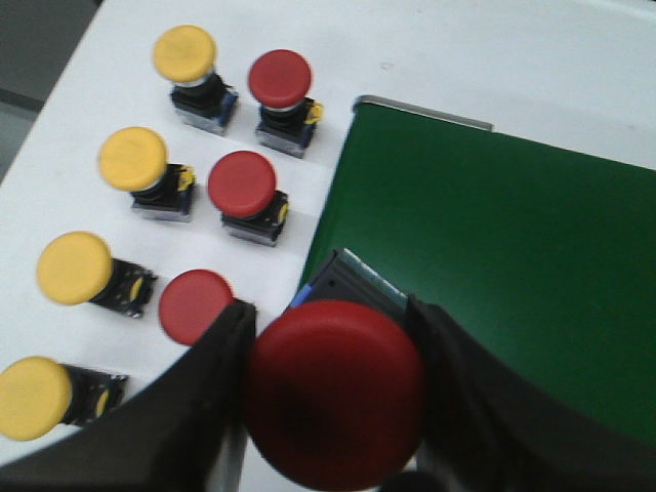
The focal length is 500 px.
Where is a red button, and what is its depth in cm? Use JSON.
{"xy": [281, 76], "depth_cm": 29.2}
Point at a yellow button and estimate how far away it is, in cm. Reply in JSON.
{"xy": [35, 384], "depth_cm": 24.2}
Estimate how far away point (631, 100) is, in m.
0.365
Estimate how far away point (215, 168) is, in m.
0.275
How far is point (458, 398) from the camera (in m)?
0.089
